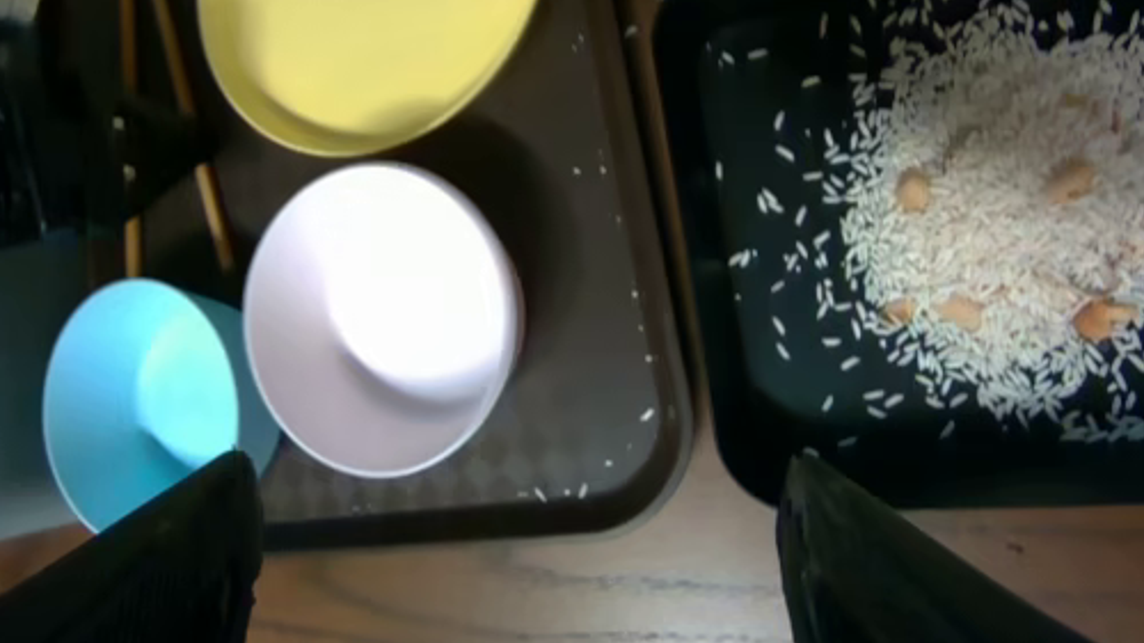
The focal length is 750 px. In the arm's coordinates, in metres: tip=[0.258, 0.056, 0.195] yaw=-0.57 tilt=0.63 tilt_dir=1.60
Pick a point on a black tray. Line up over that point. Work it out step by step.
Black tray: pixel (749, 5)
Where the gripper would land: (711, 385)
Offset right in the image ≈ 0.016 m
Offset up in the image ≈ 0.141 m
Image right, in the arm's axes = (cos(yaw), sin(yaw)) = (cos(-0.57), sin(-0.57)) = (0.842, -0.540)
Image up, in the arm's axes = (-sin(yaw), cos(yaw)) = (0.540, 0.842)
Move = offset right × image right + offset up × image up = 0.016 × (0.842, -0.540) + 0.141 × (0.540, 0.842) = (0.090, 0.110) m
Target = tip + move = (0.258, 0.056) + (0.090, 0.110) = (0.348, 0.166) m
Length of the move = √(0.090² + 0.110²) = 0.142 m
Lined up already (within 0.02 m)? 0.142 ≥ 0.02, so no
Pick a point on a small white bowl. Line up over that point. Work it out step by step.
Small white bowl: pixel (383, 296)
Where the gripper would land: (711, 385)
Offset right in the image ≈ -0.143 m
Offset up in the image ≈ 0.032 m
Image right, in the arm's axes = (cos(yaw), sin(yaw)) = (cos(-0.57), sin(-0.57)) = (0.842, -0.540)
Image up, in the arm's axes = (-sin(yaw), cos(yaw)) = (0.540, 0.842)
Move = offset right × image right + offset up × image up = -0.143 × (0.842, -0.540) + 0.032 × (0.540, 0.842) = (-0.103, 0.104) m
Target = tip + move = (0.258, 0.056) + (-0.103, 0.104) = (0.155, 0.160) m
Length of the move = √((-0.103)² + 0.104²) = 0.146 m
Lined up already (within 0.02 m)? 0.146 ≥ 0.02, so no
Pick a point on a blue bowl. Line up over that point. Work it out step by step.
Blue bowl: pixel (154, 401)
Where the gripper would land: (711, 385)
Offset right in the image ≈ -0.279 m
Offset up in the image ≈ -0.023 m
Image right, in the arm's axes = (cos(yaw), sin(yaw)) = (cos(-0.57), sin(-0.57)) = (0.842, -0.540)
Image up, in the arm's axes = (-sin(yaw), cos(yaw)) = (0.540, 0.842)
Move = offset right × image right + offset up × image up = -0.279 × (0.842, -0.540) + (-0.023) × (0.540, 0.842) = (-0.247, 0.131) m
Target = tip + move = (0.258, 0.056) + (-0.247, 0.131) = (0.011, 0.187) m
Length of the move = √((-0.247)² + 0.131²) = 0.280 m
Lined up already (within 0.02 m)? 0.280 ≥ 0.02, so no
